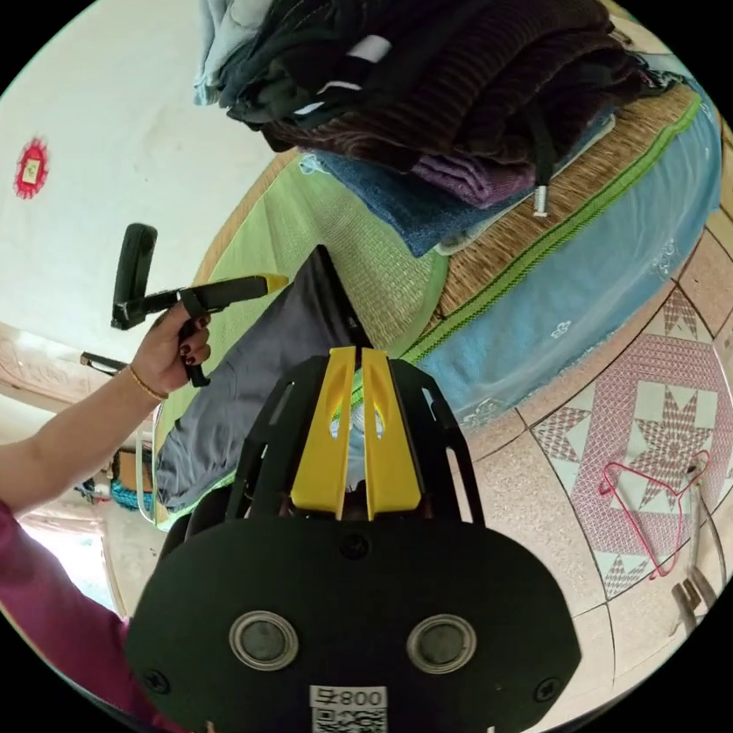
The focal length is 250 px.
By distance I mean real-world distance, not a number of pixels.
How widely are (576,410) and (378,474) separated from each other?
0.817m

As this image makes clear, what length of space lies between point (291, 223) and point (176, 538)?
2.991 feet

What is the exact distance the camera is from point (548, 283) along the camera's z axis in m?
0.177

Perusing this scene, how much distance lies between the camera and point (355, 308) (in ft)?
0.914

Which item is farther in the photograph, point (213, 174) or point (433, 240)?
point (213, 174)

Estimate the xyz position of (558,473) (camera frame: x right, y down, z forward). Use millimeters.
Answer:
(582, 328, 573)

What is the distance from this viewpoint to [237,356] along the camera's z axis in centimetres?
44.9

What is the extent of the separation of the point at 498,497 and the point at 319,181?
1.013 metres

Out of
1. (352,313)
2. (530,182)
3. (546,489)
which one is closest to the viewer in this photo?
(530,182)

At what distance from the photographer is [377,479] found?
0.219ft

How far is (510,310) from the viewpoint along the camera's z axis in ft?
0.638

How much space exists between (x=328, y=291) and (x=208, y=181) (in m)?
1.130

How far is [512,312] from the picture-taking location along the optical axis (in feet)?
0.642

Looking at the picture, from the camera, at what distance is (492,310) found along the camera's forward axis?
0.640 feet

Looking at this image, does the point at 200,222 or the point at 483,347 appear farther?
the point at 200,222

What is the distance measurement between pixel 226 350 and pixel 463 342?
53.0 cm

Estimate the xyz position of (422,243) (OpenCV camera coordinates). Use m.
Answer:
(0.049, -0.105, 0.192)

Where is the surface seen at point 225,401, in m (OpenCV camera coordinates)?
(-0.291, 0.074, 0.457)

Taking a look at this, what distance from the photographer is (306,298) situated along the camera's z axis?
0.327 m

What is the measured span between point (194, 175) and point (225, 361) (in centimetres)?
100.5

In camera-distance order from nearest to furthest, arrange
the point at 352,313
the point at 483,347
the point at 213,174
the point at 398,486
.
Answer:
1. the point at 398,486
2. the point at 483,347
3. the point at 352,313
4. the point at 213,174

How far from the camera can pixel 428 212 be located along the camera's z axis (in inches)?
6.88

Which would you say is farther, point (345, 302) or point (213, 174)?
point (213, 174)
